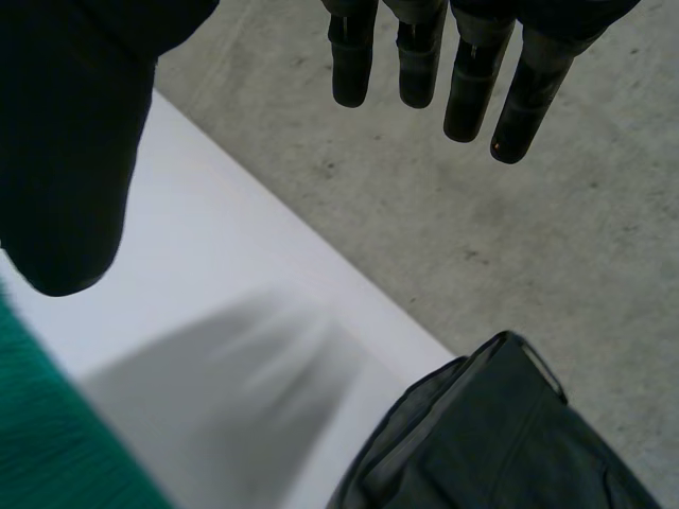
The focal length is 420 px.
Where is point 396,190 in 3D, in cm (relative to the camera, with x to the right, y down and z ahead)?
(7.3, -7.4, 50.7)

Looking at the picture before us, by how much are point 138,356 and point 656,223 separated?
1.636 feet

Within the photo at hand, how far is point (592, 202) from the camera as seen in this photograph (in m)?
0.449

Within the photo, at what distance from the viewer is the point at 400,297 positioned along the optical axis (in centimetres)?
52.3

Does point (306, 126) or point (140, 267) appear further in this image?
point (306, 126)

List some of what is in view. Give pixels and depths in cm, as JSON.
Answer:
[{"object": "dark garment", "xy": [499, 435], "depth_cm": 20.5}]

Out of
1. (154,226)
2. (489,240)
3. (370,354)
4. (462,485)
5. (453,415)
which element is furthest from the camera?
(489,240)

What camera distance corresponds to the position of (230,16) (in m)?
0.537

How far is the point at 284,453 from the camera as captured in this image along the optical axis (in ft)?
0.649

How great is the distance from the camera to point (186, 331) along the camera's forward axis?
220 millimetres

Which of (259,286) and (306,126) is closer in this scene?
(259,286)

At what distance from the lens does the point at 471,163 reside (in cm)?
47.9

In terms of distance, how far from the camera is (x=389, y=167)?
19.92 inches

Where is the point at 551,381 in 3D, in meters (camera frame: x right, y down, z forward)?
(0.140, 0.085, 0.270)

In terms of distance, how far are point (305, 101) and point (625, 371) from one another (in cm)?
48.9

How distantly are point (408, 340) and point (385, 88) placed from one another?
293 millimetres

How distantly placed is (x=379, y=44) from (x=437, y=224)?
0.732ft

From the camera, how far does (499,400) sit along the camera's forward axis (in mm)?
224
